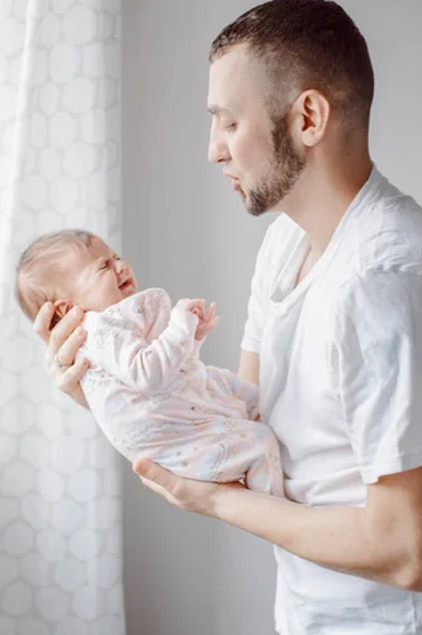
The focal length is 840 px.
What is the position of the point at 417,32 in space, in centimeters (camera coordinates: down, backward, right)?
(-73, -212, 53)

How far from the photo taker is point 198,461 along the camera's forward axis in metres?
1.33

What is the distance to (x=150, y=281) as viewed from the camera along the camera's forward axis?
87.5 inches

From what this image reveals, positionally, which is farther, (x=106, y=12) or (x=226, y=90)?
(x=106, y=12)

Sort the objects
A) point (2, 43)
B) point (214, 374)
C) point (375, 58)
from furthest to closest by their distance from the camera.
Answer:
point (375, 58) → point (2, 43) → point (214, 374)

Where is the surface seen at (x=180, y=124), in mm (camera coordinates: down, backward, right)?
(-501, -2166, -78)

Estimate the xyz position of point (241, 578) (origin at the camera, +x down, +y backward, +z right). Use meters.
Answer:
(0.71, -2.30, 0.08)

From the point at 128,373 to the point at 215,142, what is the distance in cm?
38

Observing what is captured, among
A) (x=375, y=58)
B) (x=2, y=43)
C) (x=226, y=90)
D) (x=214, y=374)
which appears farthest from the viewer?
(x=375, y=58)

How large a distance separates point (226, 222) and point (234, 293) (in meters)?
0.19

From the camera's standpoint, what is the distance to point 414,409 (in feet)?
3.38

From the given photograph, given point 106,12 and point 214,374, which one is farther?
point 106,12

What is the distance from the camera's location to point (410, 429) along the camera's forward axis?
1.03 metres

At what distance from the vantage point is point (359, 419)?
1.07 m

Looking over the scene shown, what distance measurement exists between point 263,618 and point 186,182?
119 centimetres

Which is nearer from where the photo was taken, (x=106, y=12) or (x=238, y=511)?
(x=238, y=511)

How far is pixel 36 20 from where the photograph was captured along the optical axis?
5.83 feet

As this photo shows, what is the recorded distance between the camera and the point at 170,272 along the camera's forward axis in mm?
2217

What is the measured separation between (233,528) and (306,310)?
3.93 feet

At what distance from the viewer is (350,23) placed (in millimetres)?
1239

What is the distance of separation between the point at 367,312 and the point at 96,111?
1066mm

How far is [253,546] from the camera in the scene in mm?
2269

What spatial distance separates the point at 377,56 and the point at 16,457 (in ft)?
4.38
